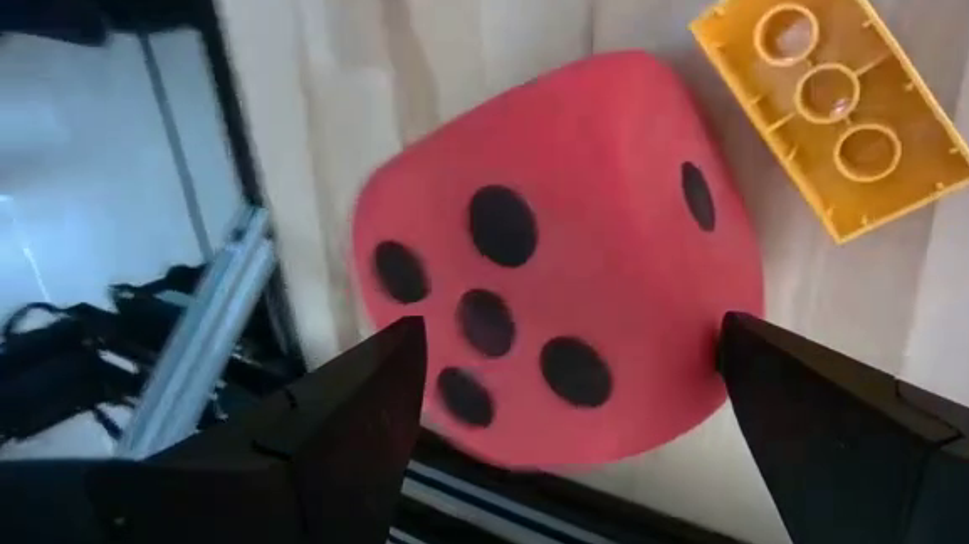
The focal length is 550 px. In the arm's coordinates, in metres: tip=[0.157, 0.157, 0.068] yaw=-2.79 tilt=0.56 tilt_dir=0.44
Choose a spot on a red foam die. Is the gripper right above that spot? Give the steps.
Red foam die: pixel (555, 289)
Spot straight below the gripper: (587, 345)
Offset right in the image ≈ -0.006 m
Offset up in the image ≈ 0.012 m
Image right, in the arm's axes = (cos(yaw), sin(yaw)) = (cos(-2.79), sin(-2.79)) = (-0.939, -0.344)
Image up, in the arm's axes = (-sin(yaw), cos(yaw)) = (0.344, -0.939)
Move = offset right × image right + offset up × image up = -0.006 × (-0.939, -0.344) + 0.012 × (0.344, -0.939) = (0.010, -0.009) m
Goal = tip + move = (0.157, 0.157) + (0.010, -0.009) = (0.167, 0.148) m
Distance to move = √(0.010² + (-0.009)²) = 0.013 m
Lined up (within 0.02 m)? 0.013 < 0.02, so yes
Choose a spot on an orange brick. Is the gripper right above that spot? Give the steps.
Orange brick: pixel (835, 113)
Spot straight below the gripper: (587, 345)
Offset right in the image ≈ 0.031 m
Offset up in the image ≈ 0.041 m
Image right, in the arm's axes = (cos(yaw), sin(yaw)) = (cos(-2.79), sin(-2.79)) = (-0.939, -0.344)
Image up, in the arm's axes = (-sin(yaw), cos(yaw)) = (0.344, -0.939)
Move = offset right × image right + offset up × image up = 0.031 × (-0.939, -0.344) + 0.041 × (0.344, -0.939) = (-0.015, -0.049) m
Goal = tip + move = (0.157, 0.157) + (-0.015, -0.049) = (0.142, 0.108) m
Distance to move = √((-0.015)² + (-0.049)²) = 0.051 m
Lined up (within 0.02 m)? 0.051 ≥ 0.02, so no
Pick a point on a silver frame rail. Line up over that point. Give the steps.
Silver frame rail: pixel (185, 371)
Spot straight below the gripper: (587, 345)
Offset right in the image ≈ -0.212 m
Offset up in the image ≈ -0.094 m
Image right, in the arm's axes = (cos(yaw), sin(yaw)) = (cos(-2.79), sin(-2.79)) = (-0.939, -0.344)
Image up, in the arm's axes = (-sin(yaw), cos(yaw)) = (0.344, -0.939)
Move = offset right × image right + offset up × image up = -0.212 × (-0.939, -0.344) + (-0.094) × (0.344, -0.939) = (0.167, 0.161) m
Goal = tip + move = (0.157, 0.157) + (0.167, 0.161) = (0.324, 0.318) m
Distance to move = √(0.167² + 0.161²) = 0.232 m
Already lined up (within 0.02 m)? 0.232 ≥ 0.02, so no
